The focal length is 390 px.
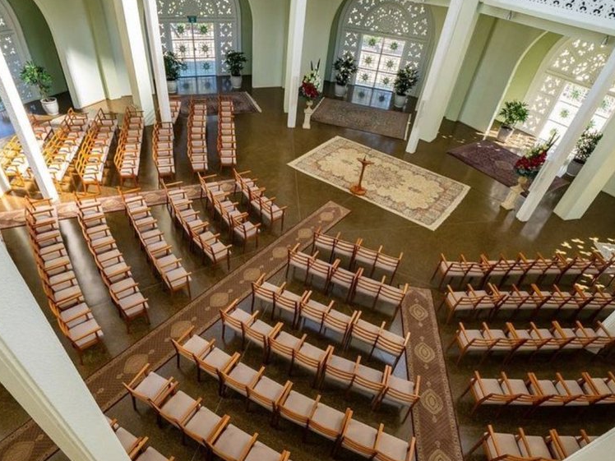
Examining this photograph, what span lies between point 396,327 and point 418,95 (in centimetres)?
1064

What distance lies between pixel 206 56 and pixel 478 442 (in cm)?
1447

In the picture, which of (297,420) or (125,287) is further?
(125,287)

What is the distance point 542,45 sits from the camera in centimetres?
1160

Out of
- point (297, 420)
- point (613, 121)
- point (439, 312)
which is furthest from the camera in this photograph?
point (613, 121)

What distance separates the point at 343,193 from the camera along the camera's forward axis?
928 centimetres

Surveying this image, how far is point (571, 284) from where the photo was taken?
787 cm

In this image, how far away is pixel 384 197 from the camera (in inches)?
366

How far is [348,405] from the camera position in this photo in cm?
525

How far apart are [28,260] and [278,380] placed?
4.98 meters

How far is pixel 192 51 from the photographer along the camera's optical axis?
1422 centimetres

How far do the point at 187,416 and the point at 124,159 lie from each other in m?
6.34

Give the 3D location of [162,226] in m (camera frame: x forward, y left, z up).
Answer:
(7.53, 2.98, 0.09)

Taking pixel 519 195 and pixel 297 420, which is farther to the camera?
pixel 519 195

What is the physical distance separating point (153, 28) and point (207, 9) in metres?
5.47

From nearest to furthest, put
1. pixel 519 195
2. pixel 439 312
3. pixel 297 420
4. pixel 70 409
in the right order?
1. pixel 70 409
2. pixel 297 420
3. pixel 439 312
4. pixel 519 195

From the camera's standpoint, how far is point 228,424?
4416mm

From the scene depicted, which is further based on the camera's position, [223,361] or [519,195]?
[519,195]

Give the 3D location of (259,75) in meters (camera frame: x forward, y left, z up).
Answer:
(14.12, 1.86, 5.66)

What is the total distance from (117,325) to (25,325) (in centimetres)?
443

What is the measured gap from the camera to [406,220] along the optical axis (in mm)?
8715

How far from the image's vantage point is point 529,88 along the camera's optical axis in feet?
40.3

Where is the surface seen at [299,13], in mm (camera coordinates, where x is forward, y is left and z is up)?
(10319, 297, 5682)
